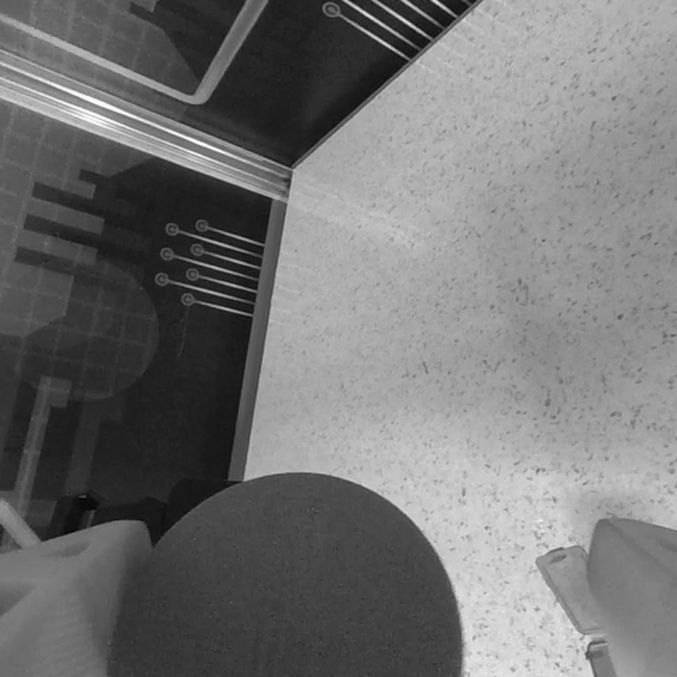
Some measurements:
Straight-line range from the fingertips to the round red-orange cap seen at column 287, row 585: 1.9 cm.
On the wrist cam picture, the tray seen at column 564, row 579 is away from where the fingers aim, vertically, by 13.5 cm down.
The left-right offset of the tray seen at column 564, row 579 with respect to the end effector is 9.1 cm to the right.
